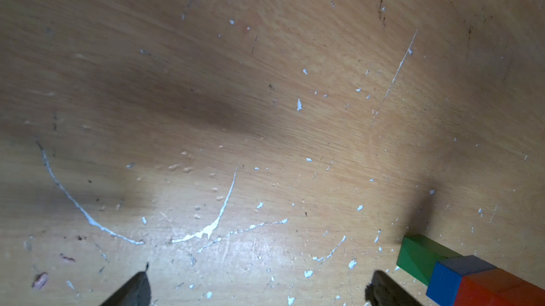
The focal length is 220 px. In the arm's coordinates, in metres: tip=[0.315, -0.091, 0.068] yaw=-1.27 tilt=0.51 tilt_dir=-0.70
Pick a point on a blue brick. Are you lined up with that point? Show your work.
Blue brick: pixel (451, 268)
Spot straight below the gripper: (216, 220)
Gap right in the picture ≈ 0.184 m
Gap up in the picture ≈ -0.056 m
Picture right, in the arm's axes = (cos(yaw), sin(yaw)) = (cos(-1.27), sin(-1.27)) = (0.296, -0.955)
Picture up, in the arm's axes = (-sin(yaw), cos(yaw)) = (0.955, 0.296)
Move = gap right × picture right + gap up × picture up = 0.184 × (0.296, -0.955) + (-0.056) × (0.955, 0.296) = (0.001, -0.192) m
Target = tip + move = (0.315, -0.091) + (0.001, -0.192) = (0.316, -0.283) m
Distance to move = √(0.001² + (-0.192)²) = 0.192 m
Lined up (within 0.02 m)? 0.192 ≥ 0.02, so no
